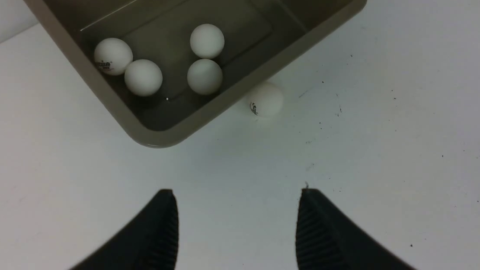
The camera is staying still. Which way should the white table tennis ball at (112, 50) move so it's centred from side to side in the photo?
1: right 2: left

1

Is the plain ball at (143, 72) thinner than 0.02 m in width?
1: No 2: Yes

1

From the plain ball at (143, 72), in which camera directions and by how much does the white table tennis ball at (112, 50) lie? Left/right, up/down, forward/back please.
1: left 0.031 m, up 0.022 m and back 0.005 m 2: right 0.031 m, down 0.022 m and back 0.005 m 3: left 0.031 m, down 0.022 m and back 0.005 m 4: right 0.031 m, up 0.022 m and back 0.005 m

1

